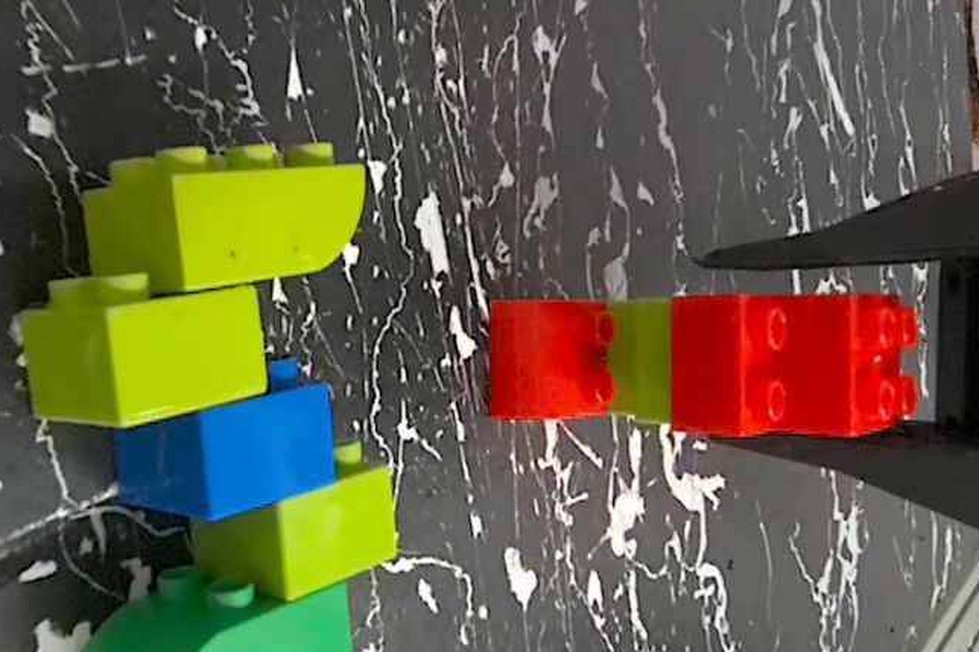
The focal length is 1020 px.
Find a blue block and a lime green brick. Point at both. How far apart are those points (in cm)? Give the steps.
Blue block: at (215, 461), depth ≈ 18.1 cm
Lime green brick: at (254, 215), depth ≈ 18.6 cm
Difference in the image plane ≈ 4.2 cm
Depth difference = 18.6 - 18.1 = 0.5 cm
Straight-line distance = √(difference in the image plane² + depth difference²) = √(4.2² + 0.5²) = 4.2 cm
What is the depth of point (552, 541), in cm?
31.1
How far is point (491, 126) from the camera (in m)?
0.285
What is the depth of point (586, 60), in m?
0.317
